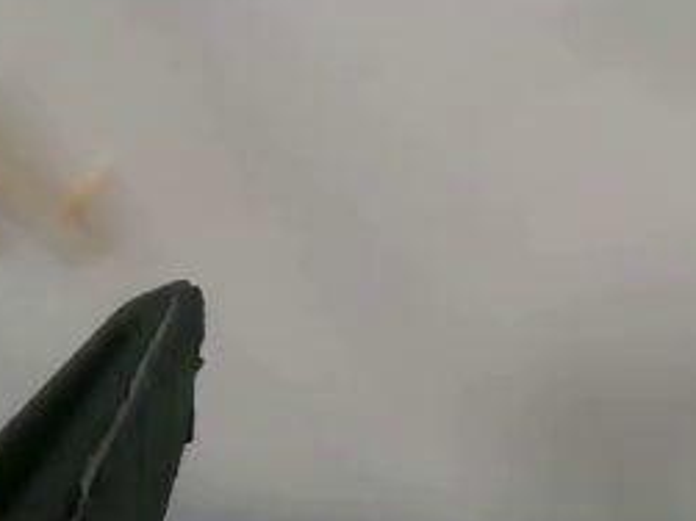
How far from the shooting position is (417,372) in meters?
0.579

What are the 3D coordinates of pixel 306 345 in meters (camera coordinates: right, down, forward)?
(-0.025, 0.055, 0.588)

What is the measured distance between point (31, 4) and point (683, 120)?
27.4cm

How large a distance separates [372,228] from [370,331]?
0.338ft

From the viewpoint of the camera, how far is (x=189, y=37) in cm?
39.8

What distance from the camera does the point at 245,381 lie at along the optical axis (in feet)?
2.152

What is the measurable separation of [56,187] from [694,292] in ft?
1.118

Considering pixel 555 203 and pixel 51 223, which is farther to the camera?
pixel 51 223

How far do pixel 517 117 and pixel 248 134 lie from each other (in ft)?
0.426

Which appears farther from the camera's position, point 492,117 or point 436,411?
point 436,411

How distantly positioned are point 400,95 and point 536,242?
0.342 ft

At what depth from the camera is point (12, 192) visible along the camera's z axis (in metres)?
0.537

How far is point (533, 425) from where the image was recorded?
59.2cm

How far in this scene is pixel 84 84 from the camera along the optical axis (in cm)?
44.3

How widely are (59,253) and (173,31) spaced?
22.4 centimetres

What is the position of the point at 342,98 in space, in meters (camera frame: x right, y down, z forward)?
(-0.001, -0.069, 0.400)

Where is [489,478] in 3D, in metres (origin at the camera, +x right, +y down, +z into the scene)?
(0.110, 0.170, 0.687)

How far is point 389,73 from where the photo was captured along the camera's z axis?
0.380 meters

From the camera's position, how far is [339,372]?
0.608 metres

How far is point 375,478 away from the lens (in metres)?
0.748
